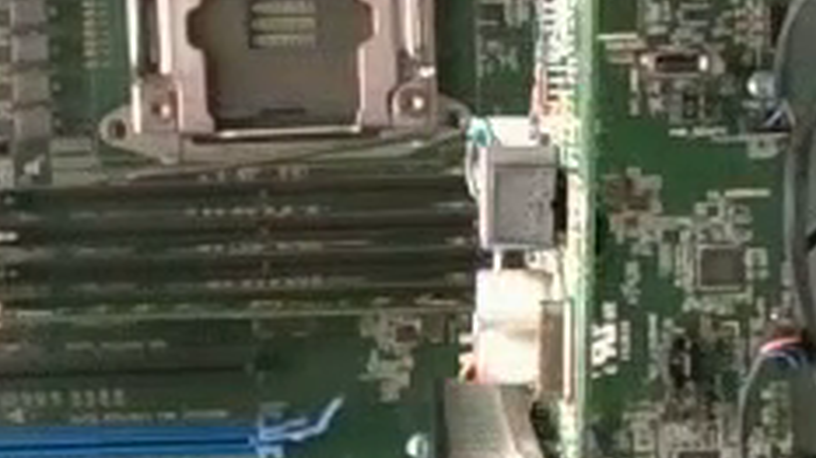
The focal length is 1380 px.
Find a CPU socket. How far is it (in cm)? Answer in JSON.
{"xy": [278, 1], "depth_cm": 38.1}
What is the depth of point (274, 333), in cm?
38.8
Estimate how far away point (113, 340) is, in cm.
38.7
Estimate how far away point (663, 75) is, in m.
0.382
